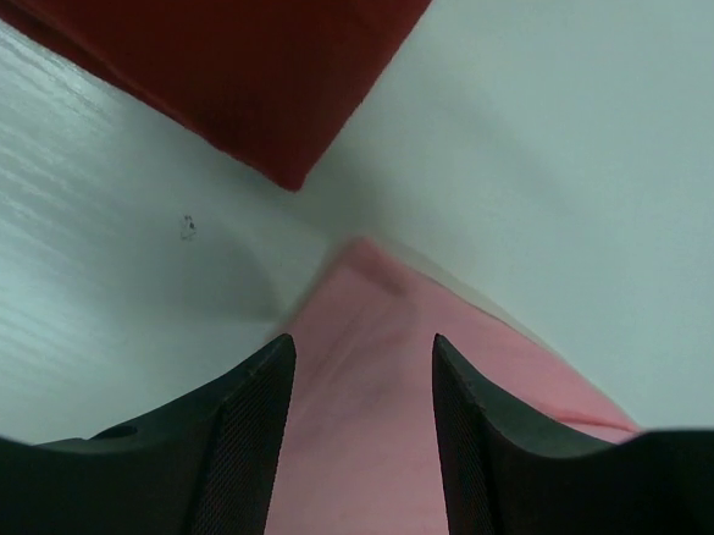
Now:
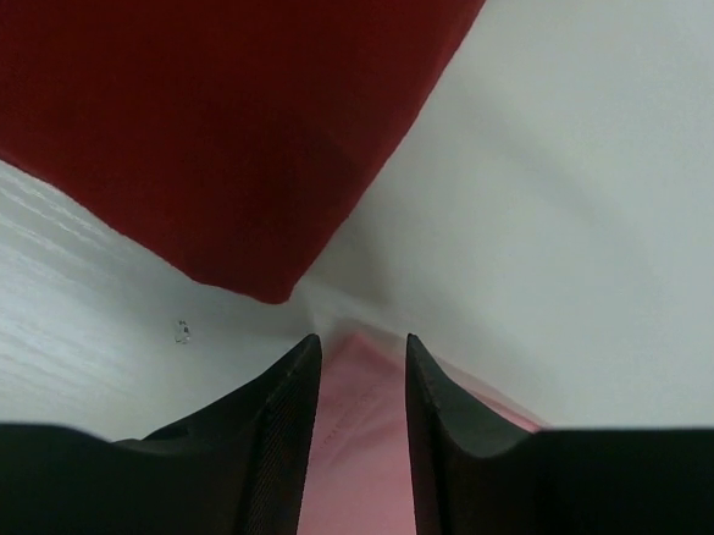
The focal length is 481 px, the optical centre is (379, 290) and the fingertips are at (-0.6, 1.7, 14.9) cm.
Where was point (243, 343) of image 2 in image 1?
[253, 238]
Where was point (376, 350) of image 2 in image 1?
[382, 255]
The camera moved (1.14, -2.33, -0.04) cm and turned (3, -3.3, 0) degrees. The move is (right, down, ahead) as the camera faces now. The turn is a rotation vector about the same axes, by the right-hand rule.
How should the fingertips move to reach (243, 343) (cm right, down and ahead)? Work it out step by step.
In image 1: (253, 238)
Lens distortion: small
Without the rotation = (253, 238) rotated by (-3, 3.3, 0) degrees = (283, 264)
Shift in y = 264 − 343 = -79 px
Pixels from centre = 264 − 290 = -26 px
Depth = (focal length × move down − pixels from centre × move ahead) ÷ shift = (481 × (-2.33) − (-26) × (-0.04)) ÷ (-79) = (-1120.73 − 1.04) ÷ (-79) = -1121.77 ÷ (-79) = 14.2 cm
Right of the camera = (x − centre x) × depth ÷ focal length = (243 − 379) × 14.2 ÷ 481 = -4.0 cm
Down from the camera = (y − centre y) × depth ÷ focal length = (343 − 290) × 14.2 ÷ 481 = 1.6 cm
From the fingertips = (right, down, depth) − fingertips = (-4.0, 1.6, 14.2) − (-0.6, 1.7, 14.9) = (-3.4, -0.1, -0.7) cm
Would closing now pinch that exact spot? maybe
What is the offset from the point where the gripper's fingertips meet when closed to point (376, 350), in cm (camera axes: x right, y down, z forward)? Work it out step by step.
In image 1: (382, 255)
Lens distortion: small
Without the rotation = (382, 255) rotated by (-3, 3.3, 0) degrees = (410, 280)
Shift in y = 280 − 350 = -70 px
Pixels from centre = 280 − 290 = -10 px
Depth = (focal length × move down − pixels from centre × move ahead) ÷ shift = (481 × (-2.33) − (-10) × (-0.04)) ÷ (-70) = (-1120.73 − 0.4) ÷ (-70) = -1121.13 ÷ (-70) = 16.0 cm
Right of the camera = (x − centre x) × depth ÷ focal length = (376 − 379) × 16.0 ÷ 481 = -0.1 cm
Down from the camera = (y − centre y) × depth ÷ focal length = (350 − 290) × 16.0 ÷ 481 = 2.0 cm
From the fingertips = (right, down, depth) − fingertips = (-0.1, 2.0, 16.0) − (-0.6, 1.7, 14.9) = (0.5, 0.3, 1.1) cm
Would closing now pinch that exact spot? maybe
